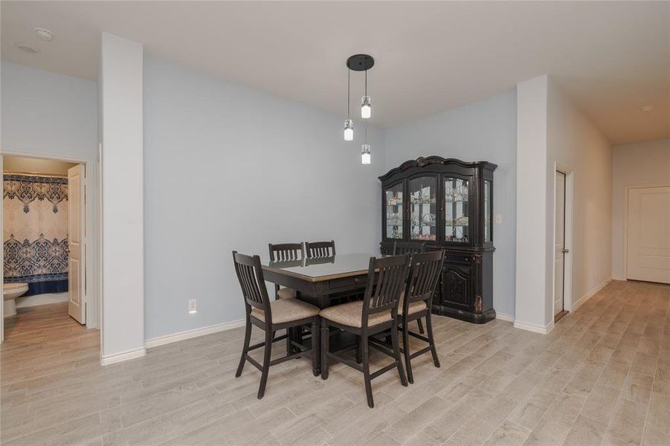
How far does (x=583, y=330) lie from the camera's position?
358 cm

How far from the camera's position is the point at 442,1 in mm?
2303

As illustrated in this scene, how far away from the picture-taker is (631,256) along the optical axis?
21.0 feet

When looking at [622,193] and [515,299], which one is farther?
[622,193]

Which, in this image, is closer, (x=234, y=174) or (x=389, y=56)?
(x=389, y=56)

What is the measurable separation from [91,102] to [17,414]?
10.2 ft

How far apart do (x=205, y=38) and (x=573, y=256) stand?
519 cm

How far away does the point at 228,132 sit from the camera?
359cm

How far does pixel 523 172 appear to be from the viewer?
364 cm

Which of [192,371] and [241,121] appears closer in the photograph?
[192,371]

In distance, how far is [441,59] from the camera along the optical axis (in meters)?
3.14

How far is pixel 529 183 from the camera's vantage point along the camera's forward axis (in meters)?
3.59

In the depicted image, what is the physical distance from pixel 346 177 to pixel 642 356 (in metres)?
3.80

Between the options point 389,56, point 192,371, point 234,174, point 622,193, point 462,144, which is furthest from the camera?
point 622,193

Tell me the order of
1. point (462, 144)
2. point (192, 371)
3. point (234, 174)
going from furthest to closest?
point (462, 144), point (234, 174), point (192, 371)

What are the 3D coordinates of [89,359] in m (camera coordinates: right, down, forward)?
(-2.15, 1.20, 2.80)

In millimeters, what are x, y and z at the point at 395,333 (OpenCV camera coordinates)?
(453, 819, 2365)

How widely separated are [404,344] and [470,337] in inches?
50.0

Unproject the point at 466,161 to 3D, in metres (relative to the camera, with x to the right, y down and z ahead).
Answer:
(1.78, -0.83, 4.32)

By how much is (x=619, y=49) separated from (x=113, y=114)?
458 centimetres

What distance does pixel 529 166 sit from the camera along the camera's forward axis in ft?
11.8

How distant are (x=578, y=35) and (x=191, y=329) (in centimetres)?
453

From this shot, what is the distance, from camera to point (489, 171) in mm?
3988
